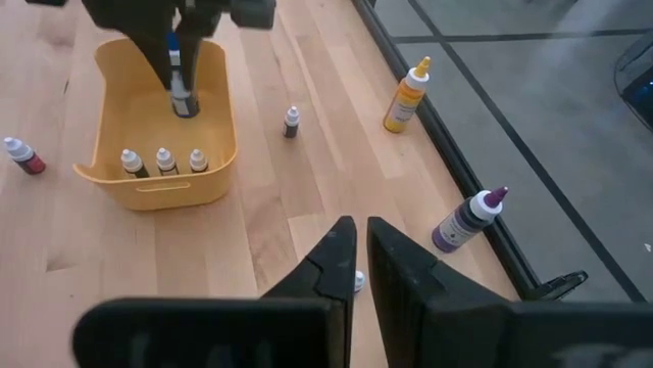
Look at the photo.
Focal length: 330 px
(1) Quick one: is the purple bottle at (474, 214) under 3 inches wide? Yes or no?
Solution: yes
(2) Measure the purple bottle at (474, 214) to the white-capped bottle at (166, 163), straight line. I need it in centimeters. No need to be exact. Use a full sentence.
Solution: The estimated distance from the white-capped bottle at (166, 163) to the purple bottle at (474, 214) is 32 centimeters.
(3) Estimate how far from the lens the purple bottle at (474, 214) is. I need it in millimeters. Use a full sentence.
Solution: The distance between the lens and the purple bottle at (474, 214) is 334 millimeters.
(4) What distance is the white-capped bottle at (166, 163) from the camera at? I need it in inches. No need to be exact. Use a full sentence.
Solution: Measured from the camera, the white-capped bottle at (166, 163) is 14 inches away.
